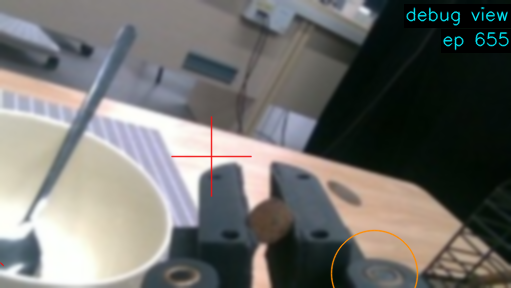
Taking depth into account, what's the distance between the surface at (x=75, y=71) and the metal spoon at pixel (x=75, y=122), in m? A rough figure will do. 2.0 m
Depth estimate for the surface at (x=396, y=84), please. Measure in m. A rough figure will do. 1.6 m
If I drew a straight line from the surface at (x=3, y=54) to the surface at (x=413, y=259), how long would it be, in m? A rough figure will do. 1.8 m
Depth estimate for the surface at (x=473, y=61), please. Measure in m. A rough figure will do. 1.6 m
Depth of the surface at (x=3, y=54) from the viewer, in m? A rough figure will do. 1.8 m
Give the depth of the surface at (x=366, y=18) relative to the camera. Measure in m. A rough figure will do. 2.0 m
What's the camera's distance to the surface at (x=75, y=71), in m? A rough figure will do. 2.0 m
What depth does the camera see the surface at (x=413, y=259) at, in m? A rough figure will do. 0.5 m
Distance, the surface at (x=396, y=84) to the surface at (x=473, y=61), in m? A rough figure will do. 0.3 m
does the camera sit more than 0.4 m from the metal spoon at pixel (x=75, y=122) no
